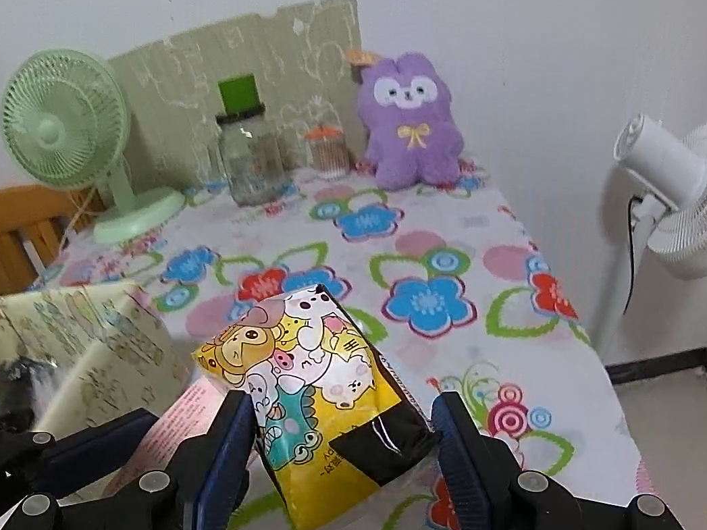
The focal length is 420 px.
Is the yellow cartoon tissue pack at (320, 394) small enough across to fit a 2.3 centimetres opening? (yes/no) no
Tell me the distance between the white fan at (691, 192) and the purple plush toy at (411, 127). 45.7 centimetres
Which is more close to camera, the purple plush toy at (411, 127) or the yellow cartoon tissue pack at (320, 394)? the yellow cartoon tissue pack
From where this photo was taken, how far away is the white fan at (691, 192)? 46.1 centimetres
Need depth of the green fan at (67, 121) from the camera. 42.3 centimetres
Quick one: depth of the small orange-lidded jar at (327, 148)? 58.9 centimetres
